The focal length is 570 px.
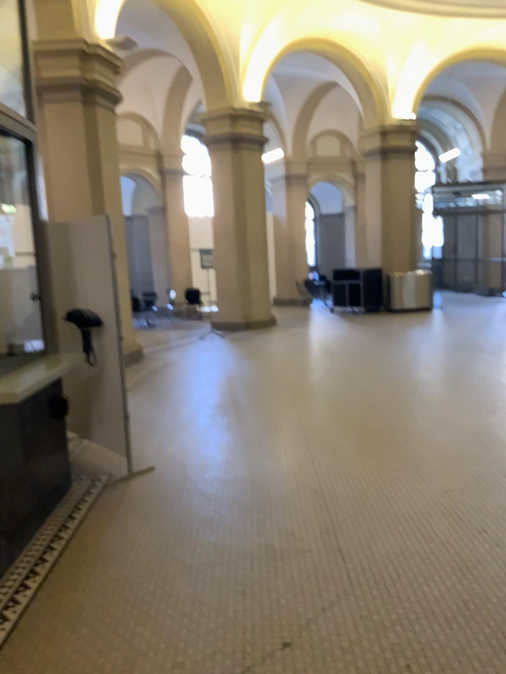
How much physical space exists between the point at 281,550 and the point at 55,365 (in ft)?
6.21

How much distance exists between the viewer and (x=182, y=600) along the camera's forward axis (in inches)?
103

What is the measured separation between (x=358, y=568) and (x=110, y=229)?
2.80 m

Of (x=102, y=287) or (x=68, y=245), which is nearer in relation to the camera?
(x=102, y=287)

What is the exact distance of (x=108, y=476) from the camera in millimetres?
4113

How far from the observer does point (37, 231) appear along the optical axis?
4375 millimetres

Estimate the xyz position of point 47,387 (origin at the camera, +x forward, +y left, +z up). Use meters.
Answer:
(3.72, 1.34, -0.38)

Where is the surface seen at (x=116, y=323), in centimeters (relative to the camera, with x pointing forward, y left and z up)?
(426, 102, 4)

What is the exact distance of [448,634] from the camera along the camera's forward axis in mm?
2297

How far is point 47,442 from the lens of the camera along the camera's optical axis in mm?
3693

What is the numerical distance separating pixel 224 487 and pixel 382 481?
1.06 metres

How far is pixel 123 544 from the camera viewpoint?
10.2ft

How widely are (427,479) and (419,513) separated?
506 mm

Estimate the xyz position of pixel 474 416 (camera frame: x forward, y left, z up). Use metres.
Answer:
(4.99, -1.96, -0.76)

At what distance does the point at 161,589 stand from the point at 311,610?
721 mm

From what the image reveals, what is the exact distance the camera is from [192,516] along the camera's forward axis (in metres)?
3.43

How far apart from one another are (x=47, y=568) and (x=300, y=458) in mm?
1975

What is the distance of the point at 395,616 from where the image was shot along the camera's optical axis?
95.2 inches

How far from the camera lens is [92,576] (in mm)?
2834
